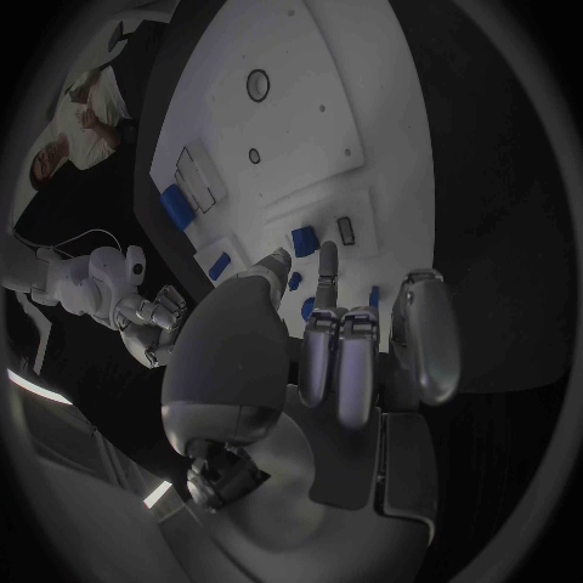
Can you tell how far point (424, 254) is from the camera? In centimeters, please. 11.7
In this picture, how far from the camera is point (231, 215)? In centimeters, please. 19.6
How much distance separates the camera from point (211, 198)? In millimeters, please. 162
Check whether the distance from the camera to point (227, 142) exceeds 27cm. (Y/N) N
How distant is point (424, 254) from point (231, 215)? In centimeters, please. 21.9
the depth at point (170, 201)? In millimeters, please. 189
